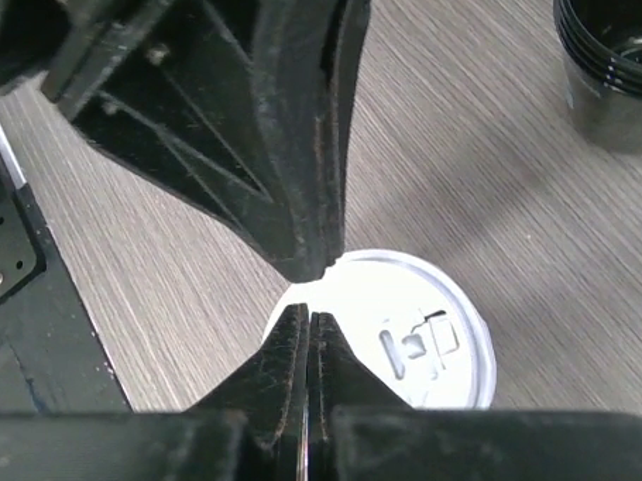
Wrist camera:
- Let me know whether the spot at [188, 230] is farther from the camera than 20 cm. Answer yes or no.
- yes
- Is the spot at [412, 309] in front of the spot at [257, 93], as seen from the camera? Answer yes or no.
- no
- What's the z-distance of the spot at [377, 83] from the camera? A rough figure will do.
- 34 cm
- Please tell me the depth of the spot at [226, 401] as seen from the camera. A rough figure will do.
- 8 cm
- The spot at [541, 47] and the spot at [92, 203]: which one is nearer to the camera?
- the spot at [541, 47]
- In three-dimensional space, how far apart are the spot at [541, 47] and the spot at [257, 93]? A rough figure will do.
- 26 cm
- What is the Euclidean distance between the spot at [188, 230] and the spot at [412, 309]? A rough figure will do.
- 20 cm
